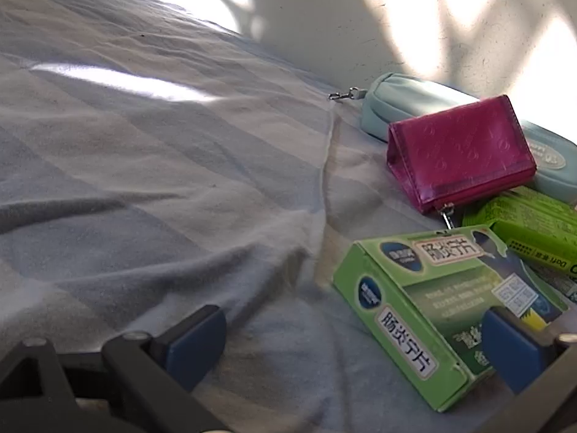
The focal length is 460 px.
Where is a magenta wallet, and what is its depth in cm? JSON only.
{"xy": [466, 153], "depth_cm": 32.2}
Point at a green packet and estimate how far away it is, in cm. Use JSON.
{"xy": [545, 230], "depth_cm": 31.4}
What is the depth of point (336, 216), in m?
0.253
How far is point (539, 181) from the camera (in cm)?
36.8
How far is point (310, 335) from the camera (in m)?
0.174
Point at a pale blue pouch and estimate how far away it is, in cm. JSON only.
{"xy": [394, 97], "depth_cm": 40.0}
